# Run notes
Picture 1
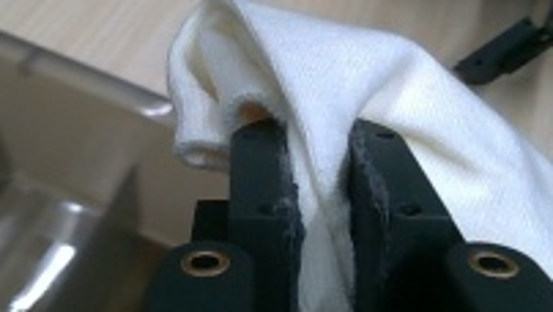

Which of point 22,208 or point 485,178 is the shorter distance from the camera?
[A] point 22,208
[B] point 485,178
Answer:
[B]
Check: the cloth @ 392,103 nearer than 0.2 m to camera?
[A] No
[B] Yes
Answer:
[B]
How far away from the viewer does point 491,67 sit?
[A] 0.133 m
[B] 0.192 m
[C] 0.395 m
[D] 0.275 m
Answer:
[D]
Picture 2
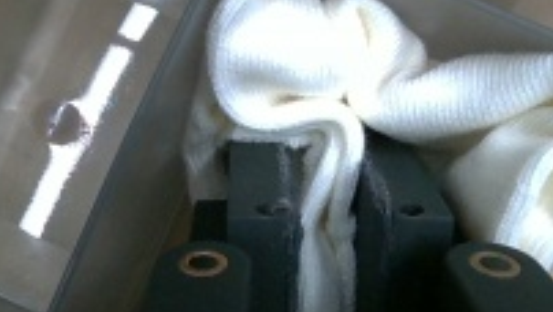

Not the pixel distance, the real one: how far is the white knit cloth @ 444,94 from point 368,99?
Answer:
0.010 m
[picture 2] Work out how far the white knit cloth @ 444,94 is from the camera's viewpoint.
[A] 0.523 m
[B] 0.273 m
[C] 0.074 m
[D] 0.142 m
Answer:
[C]
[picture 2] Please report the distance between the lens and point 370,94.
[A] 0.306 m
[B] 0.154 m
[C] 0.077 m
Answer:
[C]
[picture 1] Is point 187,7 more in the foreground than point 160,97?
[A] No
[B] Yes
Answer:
[A]
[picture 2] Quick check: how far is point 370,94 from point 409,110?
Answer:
0.005 m
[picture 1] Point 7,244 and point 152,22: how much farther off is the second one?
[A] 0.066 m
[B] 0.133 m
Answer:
[A]
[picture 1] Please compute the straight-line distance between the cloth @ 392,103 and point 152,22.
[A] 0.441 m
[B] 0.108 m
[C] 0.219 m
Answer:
[C]
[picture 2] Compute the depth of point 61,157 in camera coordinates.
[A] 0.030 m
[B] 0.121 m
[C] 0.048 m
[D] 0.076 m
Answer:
[B]
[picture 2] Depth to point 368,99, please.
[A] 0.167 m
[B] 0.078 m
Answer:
[B]
